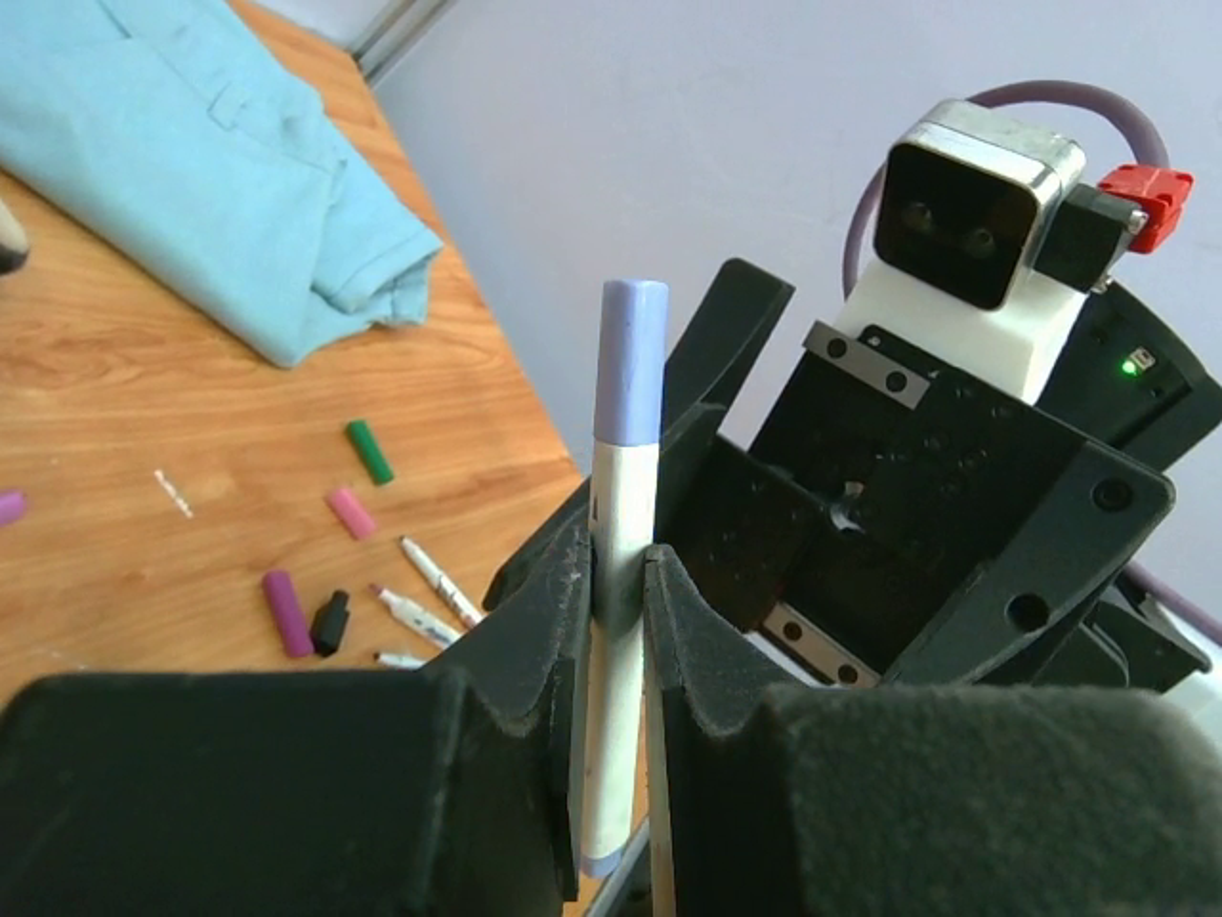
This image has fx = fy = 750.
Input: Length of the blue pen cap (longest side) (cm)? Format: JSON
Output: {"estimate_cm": 3}
